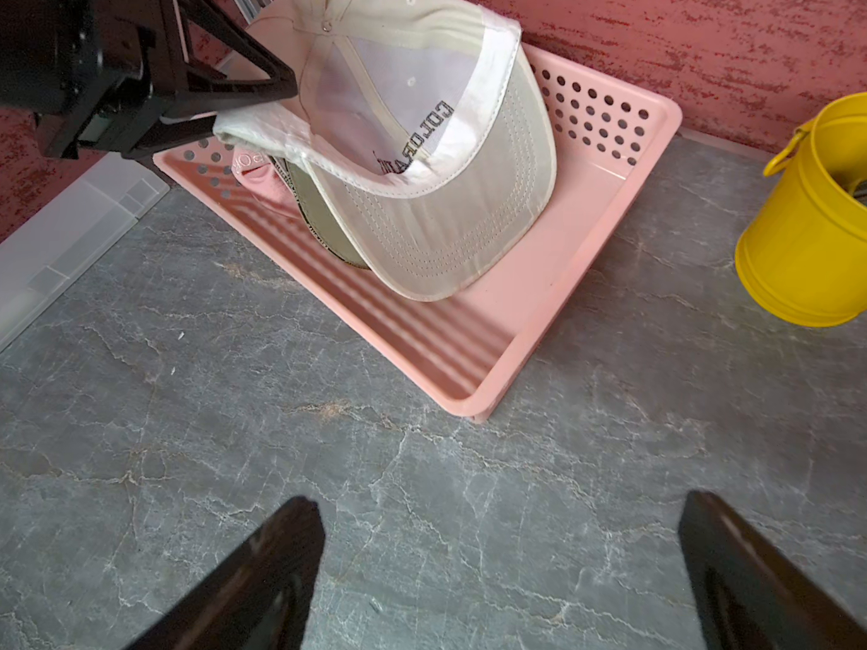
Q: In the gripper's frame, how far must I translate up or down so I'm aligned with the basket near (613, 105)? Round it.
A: Up: 5 cm
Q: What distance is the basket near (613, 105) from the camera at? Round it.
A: 33 cm
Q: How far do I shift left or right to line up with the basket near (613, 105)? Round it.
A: Right: 9 cm
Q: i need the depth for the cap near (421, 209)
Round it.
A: 30 cm
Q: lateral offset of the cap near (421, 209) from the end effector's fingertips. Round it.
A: Left: 5 cm
